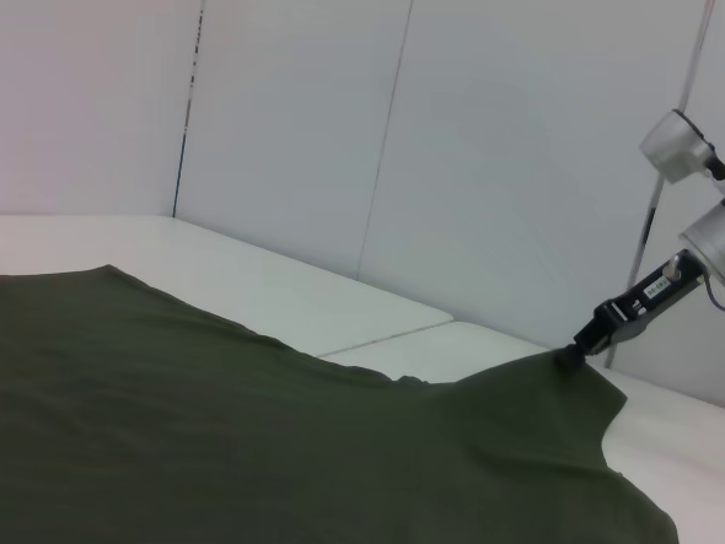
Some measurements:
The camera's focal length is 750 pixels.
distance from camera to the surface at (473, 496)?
50.8 cm
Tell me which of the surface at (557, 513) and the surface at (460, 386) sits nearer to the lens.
the surface at (557, 513)
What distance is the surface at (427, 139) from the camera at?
103.1 cm
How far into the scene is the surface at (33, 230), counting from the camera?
100.2 cm
